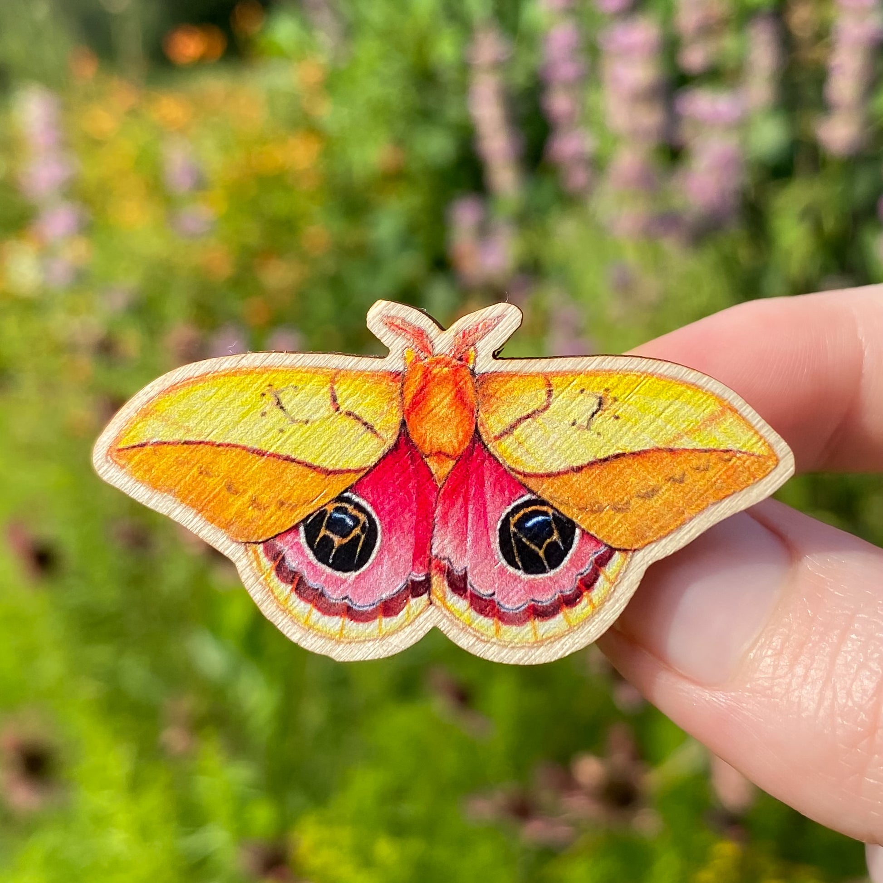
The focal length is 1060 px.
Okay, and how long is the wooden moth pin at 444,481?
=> about 4.9 centimeters
